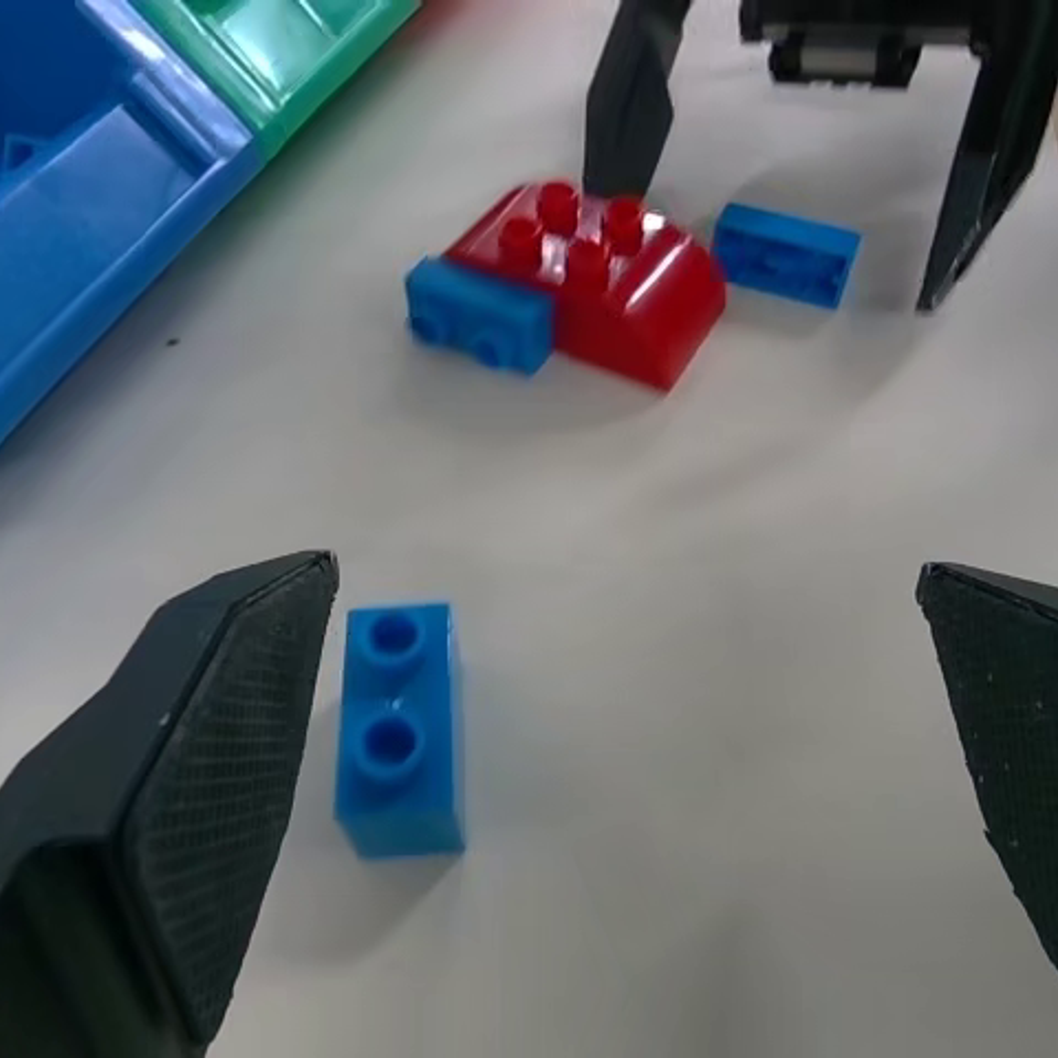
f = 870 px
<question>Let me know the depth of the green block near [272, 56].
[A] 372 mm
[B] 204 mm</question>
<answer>B</answer>
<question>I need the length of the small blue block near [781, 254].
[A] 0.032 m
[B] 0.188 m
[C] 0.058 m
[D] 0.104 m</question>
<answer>A</answer>
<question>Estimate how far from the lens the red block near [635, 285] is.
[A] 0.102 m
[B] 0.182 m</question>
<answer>B</answer>
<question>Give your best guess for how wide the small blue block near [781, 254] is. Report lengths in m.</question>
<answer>0.018 m</answer>
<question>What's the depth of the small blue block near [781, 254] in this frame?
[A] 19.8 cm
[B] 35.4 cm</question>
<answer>A</answer>
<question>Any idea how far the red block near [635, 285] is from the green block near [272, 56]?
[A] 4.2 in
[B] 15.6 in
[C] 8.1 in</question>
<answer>A</answer>
